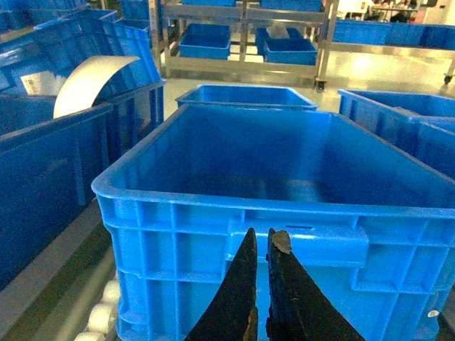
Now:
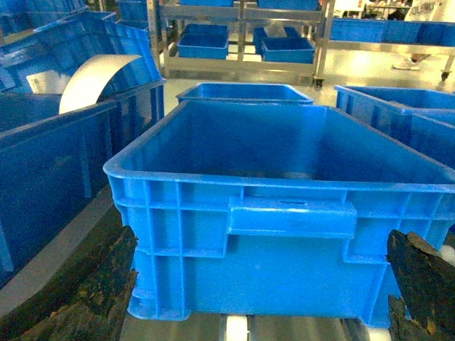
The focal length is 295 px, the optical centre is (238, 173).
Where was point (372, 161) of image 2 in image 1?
[380, 174]
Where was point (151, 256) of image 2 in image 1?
[143, 280]
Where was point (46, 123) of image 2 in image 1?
[37, 129]
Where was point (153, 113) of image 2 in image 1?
[152, 115]
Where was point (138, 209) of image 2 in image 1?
[129, 231]
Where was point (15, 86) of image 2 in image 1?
[9, 87]
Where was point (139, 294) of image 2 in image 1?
[130, 319]
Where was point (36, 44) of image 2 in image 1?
[31, 44]
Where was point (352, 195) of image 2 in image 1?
[363, 219]
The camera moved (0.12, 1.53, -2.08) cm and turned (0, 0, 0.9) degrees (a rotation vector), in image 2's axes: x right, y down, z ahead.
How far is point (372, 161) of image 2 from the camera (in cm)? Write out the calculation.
Same point in image 1: (380, 174)
Lens distortion: small
With the camera's turn undone = (380, 174) rotated by (0, 0, -0.9) degrees = (380, 172)
Shift in y = 172 - 161 = 11 px
Pixels from centre = 172 - 173 = -1 px
Depth = (focal length * move down - pixels from centre * move ahead) / shift = (295 * 1.53 - (-1) * (-2.08)) / 11 = (451.35 - 2.08) / 11 = 449.27 / 11 = 40.8 cm
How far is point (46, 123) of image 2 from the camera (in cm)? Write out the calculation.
Same point in image 1: (37, 129)
Lens distortion: small
With the camera's turn undone = (37, 129) rotated by (0, 0, -0.9) degrees = (36, 132)
Shift in x = 36 - 46 = -10 px
Pixels from centre = 36 - 238 = -202 px
Depth = (focal length * move right - pixels from centre * move ahead) / shift = (295 * 0.12 - (-202) * (-2.08)) / (-10) = (35.4 - 420.16) / (-10) = -384.76 / (-10) = 38.5 cm
